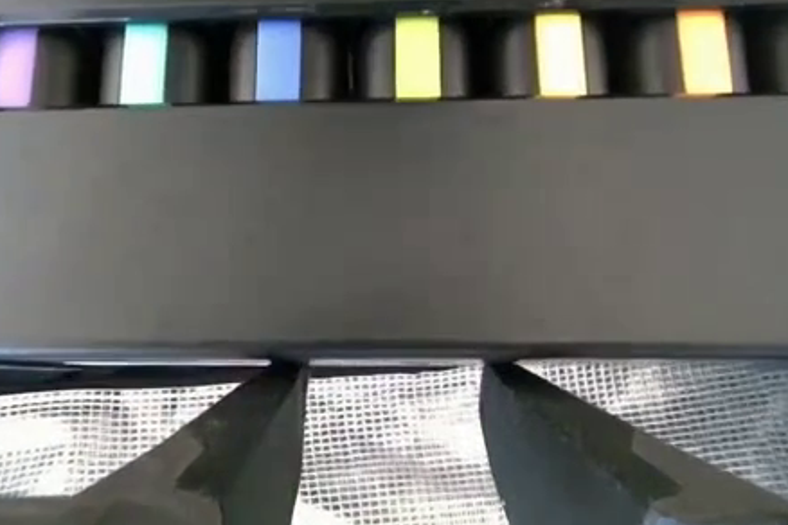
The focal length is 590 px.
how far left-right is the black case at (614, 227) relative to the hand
The horizontal offset in the image from the tool tip to the black case at (614, 227) is 2.9 cm to the right.
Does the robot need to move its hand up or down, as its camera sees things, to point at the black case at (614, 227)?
In the camera picture, the jaws need to travel toward the black case at (614, 227) by going up.
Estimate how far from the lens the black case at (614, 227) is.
Along the camera's viewing axis, the black case at (614, 227) is 8.4 cm out.
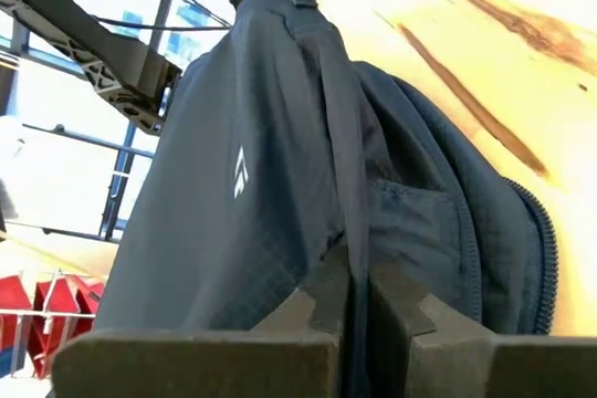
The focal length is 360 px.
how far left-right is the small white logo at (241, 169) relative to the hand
The horizontal offset in the image from the tool tip to the small white logo at (241, 169) is 3.8 cm to the left.
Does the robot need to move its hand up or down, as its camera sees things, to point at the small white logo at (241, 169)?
In the camera picture, the jaws need to travel toward the small white logo at (241, 169) by going up.
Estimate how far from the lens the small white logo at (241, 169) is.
Along the camera's viewing axis, the small white logo at (241, 169) is 12.9 cm out.
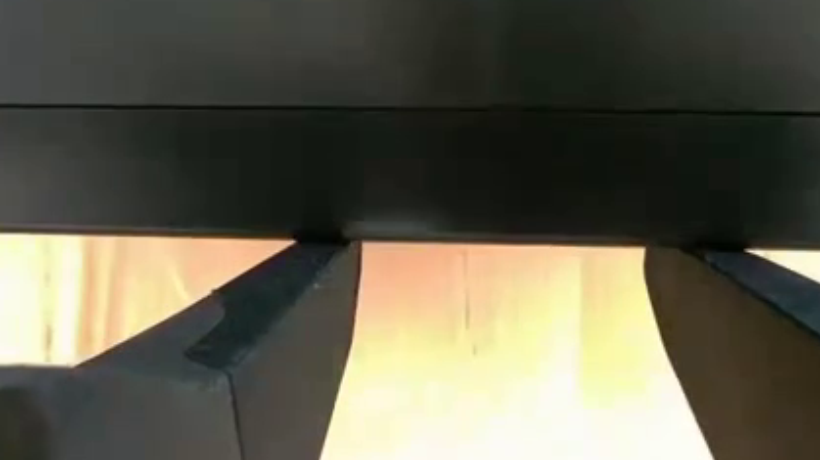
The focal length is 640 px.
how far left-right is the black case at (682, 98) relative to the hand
The horizontal offset in the image from the tool tip to the black case at (682, 98) is 2.1 cm to the right.
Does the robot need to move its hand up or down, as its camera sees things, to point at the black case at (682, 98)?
In the camera picture, the jaws need to travel toward the black case at (682, 98) by going up.
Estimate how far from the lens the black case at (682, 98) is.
Along the camera's viewing axis, the black case at (682, 98) is 7.9 cm out.
